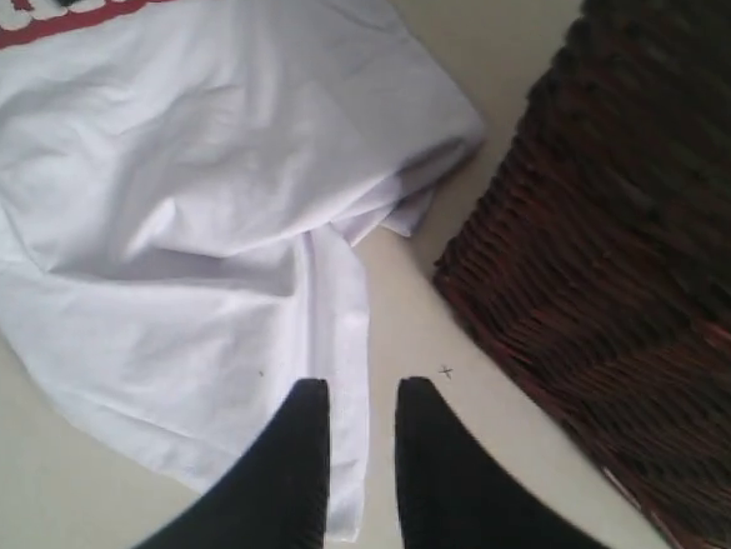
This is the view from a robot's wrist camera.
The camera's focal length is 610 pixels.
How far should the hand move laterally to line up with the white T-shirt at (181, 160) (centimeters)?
Left 12.2 centimeters.
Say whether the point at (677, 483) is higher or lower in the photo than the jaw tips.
Lower.
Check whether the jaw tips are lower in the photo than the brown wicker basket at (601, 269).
Yes.
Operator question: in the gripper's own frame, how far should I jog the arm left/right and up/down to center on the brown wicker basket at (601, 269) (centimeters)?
Right 10.6 centimeters, then down 2.8 centimeters.
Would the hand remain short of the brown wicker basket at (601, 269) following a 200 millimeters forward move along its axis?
No.
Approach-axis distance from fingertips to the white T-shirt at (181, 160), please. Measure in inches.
Approximately 12.9 inches.
